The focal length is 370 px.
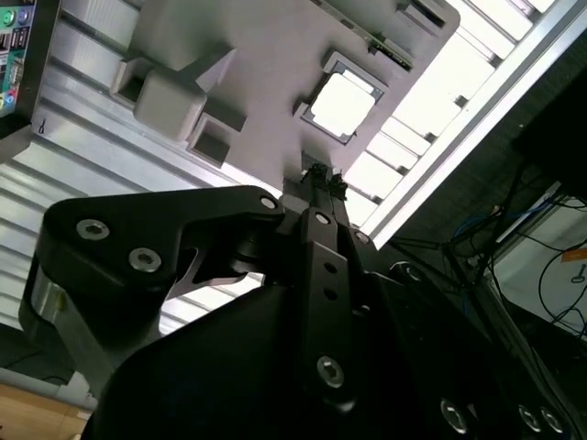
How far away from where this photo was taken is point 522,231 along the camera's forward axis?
122.7cm

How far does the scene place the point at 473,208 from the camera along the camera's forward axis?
1.345 meters

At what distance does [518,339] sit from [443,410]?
1.249 meters

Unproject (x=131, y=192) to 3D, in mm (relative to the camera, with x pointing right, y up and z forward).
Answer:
(-167, 27, 378)

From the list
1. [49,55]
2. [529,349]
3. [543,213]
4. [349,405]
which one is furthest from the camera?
[543,213]

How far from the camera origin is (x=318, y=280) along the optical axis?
8.8 cm

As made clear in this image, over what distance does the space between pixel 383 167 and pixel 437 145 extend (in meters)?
0.053

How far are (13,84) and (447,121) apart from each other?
1.216ft

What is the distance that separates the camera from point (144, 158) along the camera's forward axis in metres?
0.357

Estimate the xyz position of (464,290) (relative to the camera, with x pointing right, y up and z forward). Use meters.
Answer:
(0.524, -0.218, 1.098)

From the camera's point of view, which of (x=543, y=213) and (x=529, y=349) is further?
(x=543, y=213)

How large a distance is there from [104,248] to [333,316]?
0.163ft

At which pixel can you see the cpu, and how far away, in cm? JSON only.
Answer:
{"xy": [342, 102], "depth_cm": 30.3}

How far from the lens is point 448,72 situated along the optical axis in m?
0.309

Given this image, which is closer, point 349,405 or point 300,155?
point 349,405

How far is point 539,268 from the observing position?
4.310 feet

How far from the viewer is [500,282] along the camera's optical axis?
1.361 metres

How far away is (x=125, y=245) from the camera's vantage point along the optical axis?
0.077 m
